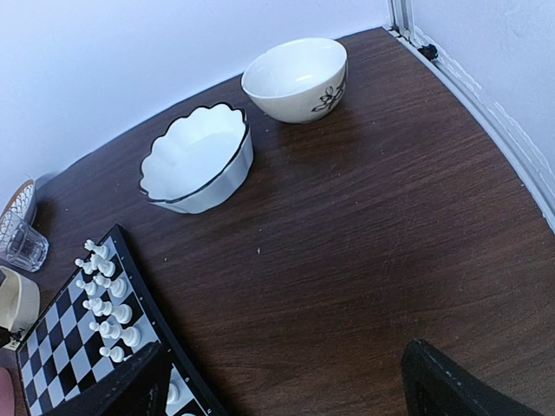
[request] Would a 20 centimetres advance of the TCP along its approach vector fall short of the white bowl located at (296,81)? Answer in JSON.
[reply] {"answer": true}
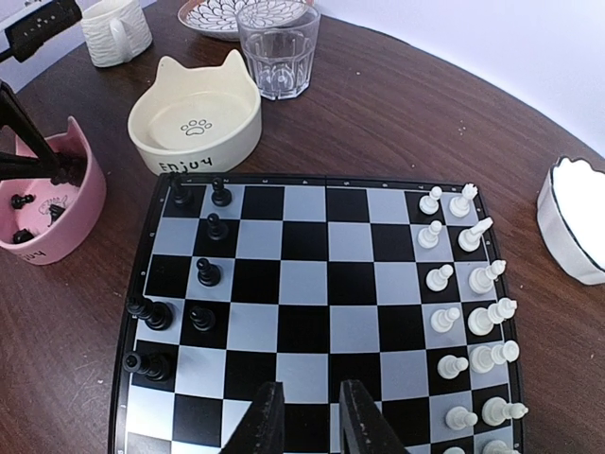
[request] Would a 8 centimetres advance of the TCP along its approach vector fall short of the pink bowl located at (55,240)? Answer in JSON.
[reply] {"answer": true}
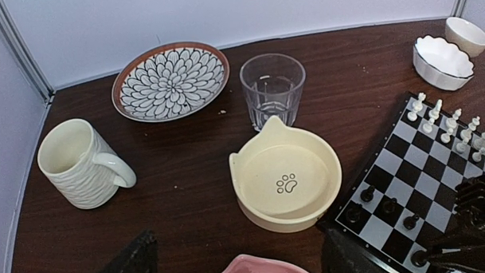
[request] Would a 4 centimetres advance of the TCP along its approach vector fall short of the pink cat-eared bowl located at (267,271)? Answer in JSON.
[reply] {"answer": true}
